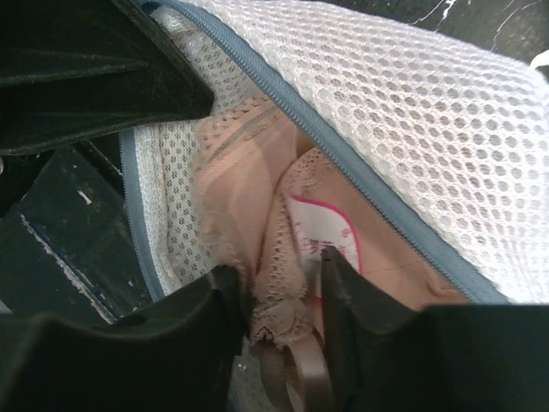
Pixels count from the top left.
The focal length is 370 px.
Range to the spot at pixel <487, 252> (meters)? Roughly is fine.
0.09
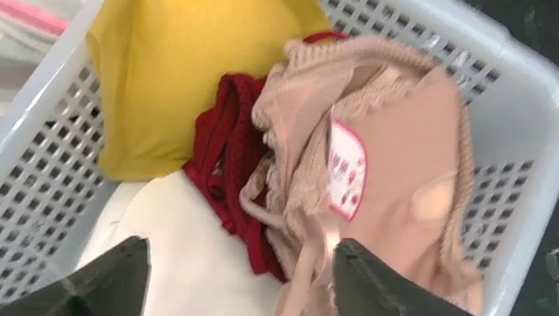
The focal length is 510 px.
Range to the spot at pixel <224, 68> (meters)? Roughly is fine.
0.28
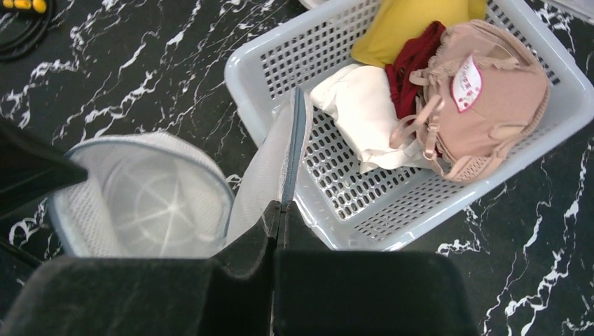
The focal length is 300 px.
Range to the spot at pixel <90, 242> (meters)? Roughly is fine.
0.27
